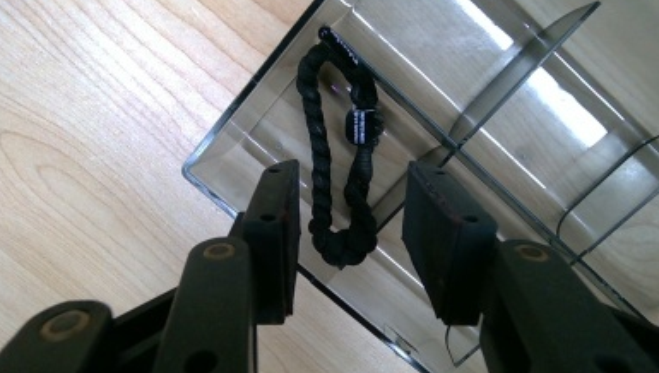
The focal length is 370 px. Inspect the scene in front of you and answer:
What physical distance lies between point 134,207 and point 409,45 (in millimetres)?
134

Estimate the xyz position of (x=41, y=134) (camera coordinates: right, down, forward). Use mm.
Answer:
(-124, -23, 157)

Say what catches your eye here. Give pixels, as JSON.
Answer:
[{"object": "black braided rope bracelet", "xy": [338, 161]}, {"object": "clear plastic organizer box", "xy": [243, 142]}]

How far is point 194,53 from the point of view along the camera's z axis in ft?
0.477

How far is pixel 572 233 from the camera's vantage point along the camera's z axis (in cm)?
15.4

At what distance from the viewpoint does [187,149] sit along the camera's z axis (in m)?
0.155

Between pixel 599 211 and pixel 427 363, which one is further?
pixel 427 363

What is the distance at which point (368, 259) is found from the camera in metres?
0.162

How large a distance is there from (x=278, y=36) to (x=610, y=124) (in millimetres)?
132

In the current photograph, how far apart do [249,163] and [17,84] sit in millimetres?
103

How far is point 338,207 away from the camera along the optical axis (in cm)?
15.6

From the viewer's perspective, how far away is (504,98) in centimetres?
14.3

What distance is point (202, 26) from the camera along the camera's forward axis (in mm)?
143

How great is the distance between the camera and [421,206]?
0.091 metres

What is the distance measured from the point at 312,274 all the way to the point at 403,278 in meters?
0.040

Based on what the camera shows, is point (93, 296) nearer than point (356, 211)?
No

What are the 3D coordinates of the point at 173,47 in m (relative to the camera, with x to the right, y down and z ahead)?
(-0.062, -0.056, 0.145)
